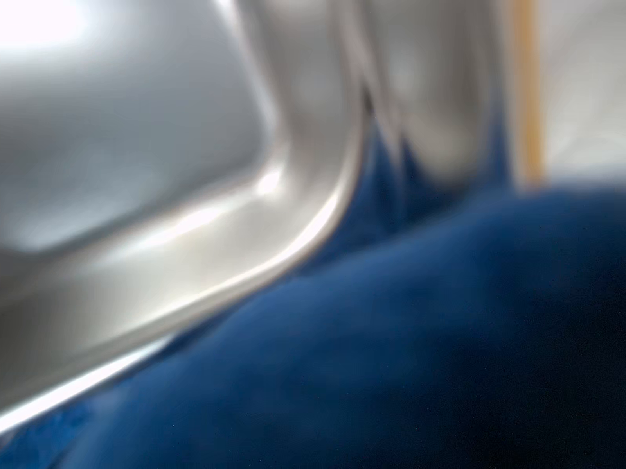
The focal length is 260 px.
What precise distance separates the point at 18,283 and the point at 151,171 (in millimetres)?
47

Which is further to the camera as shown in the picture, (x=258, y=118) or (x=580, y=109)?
(x=580, y=109)

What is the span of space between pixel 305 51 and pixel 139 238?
70 mm

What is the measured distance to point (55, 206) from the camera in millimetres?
75

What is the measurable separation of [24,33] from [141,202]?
41mm

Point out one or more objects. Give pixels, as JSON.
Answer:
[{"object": "bunched blue cloth", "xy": [398, 345]}]

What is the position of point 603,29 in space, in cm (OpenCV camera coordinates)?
(11.2, -7.3, 9.4)

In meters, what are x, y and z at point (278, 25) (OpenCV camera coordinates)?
(-0.009, -0.052, 0.071)

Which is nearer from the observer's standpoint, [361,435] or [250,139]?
[361,435]

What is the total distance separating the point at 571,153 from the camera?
0.353 ft

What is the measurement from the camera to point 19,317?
81mm

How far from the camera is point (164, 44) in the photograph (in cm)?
6.9

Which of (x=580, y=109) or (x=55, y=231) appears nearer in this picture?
(x=55, y=231)

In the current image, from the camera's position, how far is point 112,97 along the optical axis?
70 mm

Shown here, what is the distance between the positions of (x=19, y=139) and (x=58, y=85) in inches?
0.63

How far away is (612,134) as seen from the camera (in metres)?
0.109

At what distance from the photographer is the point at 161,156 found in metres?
0.075

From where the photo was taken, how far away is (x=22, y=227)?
0.075 meters
